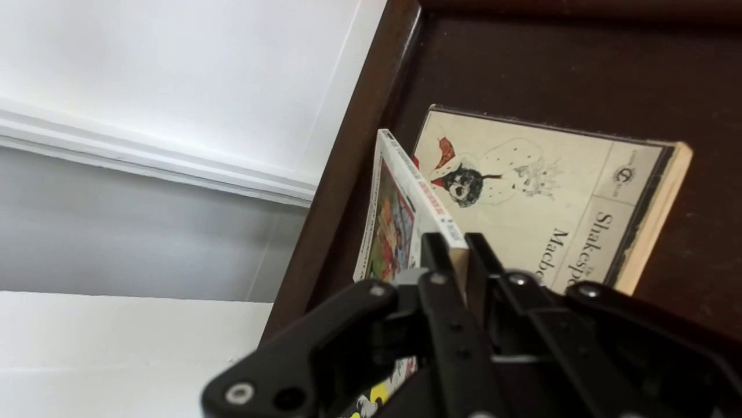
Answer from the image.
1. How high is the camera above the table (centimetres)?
Approximately 23.8 cm.
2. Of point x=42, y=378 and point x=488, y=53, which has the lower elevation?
Point x=488, y=53.
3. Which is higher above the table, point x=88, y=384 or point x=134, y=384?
Point x=88, y=384.
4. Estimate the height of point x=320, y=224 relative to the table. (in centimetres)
Approximately 1.8 cm.
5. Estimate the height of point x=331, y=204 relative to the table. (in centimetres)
Approximately 1.5 cm.
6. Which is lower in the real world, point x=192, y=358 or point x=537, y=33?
Point x=537, y=33.
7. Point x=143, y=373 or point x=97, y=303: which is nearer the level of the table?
Point x=143, y=373.
